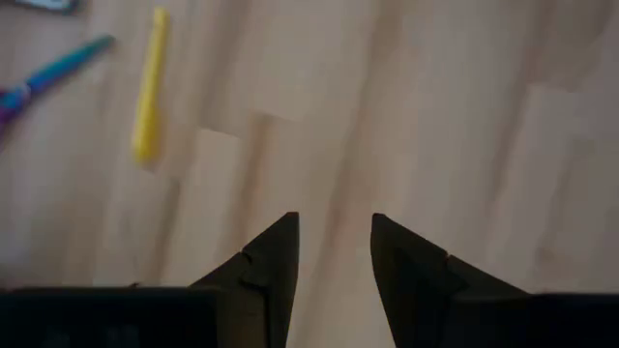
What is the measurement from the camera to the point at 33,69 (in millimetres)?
287

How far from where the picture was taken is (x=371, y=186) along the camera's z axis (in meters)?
0.280

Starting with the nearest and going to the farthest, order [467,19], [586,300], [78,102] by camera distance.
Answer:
[586,300]
[467,19]
[78,102]

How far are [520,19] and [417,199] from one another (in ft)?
0.580

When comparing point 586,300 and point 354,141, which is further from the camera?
point 354,141

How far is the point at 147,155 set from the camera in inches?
11.23

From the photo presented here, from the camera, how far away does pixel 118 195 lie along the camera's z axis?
0.291 meters

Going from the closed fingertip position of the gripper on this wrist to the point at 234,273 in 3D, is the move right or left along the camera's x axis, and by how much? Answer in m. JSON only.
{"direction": "left", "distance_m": 0.026}

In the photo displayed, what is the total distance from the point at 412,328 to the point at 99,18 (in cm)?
35.0

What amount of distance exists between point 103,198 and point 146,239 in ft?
0.182

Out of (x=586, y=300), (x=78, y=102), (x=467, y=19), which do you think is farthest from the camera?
(x=78, y=102)

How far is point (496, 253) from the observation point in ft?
0.914

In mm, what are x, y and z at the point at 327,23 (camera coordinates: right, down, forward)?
(14, -134, 273)

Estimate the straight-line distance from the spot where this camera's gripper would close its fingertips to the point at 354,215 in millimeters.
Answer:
176

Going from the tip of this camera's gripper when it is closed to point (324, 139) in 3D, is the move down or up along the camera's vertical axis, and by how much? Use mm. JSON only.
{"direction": "up", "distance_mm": 52}

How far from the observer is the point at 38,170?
293 mm

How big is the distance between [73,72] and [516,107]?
0.399m

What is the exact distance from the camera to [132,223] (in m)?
0.292

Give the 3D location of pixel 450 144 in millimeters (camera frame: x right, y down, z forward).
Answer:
(122, -28, 275)

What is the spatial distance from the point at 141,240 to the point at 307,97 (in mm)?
204

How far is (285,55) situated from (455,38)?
147 millimetres

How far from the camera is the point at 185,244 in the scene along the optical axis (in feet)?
0.956

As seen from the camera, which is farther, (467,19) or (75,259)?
(75,259)

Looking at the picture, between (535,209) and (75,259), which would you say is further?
(75,259)

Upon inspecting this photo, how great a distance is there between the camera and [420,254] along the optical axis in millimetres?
74

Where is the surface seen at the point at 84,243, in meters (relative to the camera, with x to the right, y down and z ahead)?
(-0.216, 0.063, 0.296)

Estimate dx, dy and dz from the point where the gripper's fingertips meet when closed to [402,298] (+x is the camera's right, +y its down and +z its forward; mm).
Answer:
(13, 12, -31)
